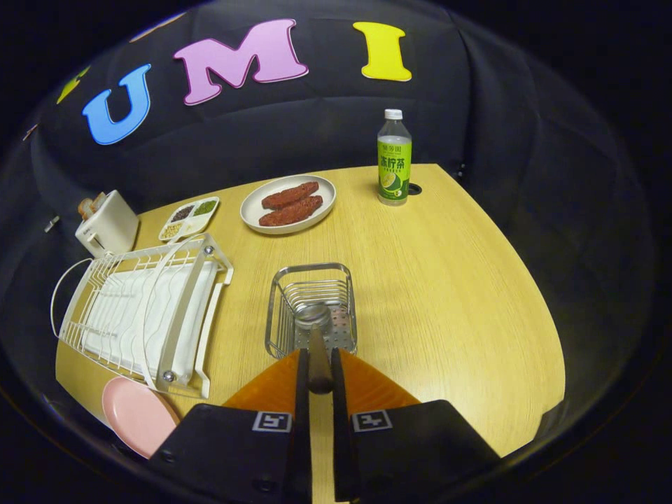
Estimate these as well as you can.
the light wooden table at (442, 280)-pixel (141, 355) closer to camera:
pixel (141, 355)
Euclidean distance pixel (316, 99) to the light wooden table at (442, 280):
576 mm
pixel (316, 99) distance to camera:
478 mm
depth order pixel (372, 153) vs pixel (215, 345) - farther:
pixel (372, 153)
